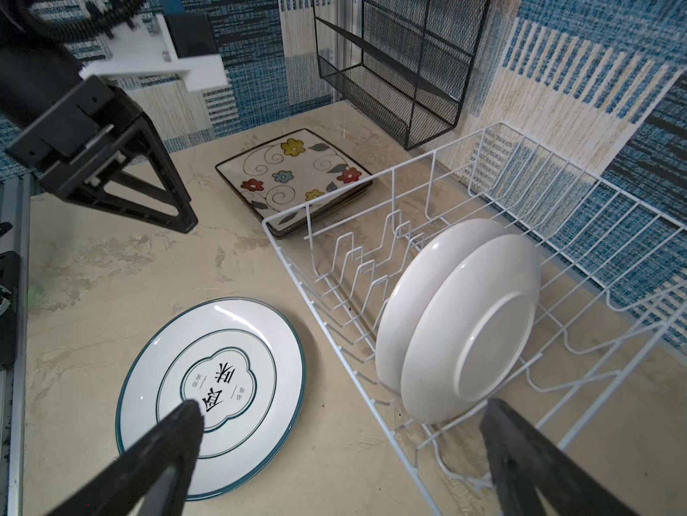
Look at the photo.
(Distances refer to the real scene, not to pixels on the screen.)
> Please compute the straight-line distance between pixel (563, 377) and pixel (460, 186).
13.8 inches
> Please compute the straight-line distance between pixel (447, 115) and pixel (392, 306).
17.8 inches
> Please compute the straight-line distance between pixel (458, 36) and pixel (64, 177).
22.8 inches
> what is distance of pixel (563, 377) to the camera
14.3 inches
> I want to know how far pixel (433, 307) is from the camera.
9.1 inches
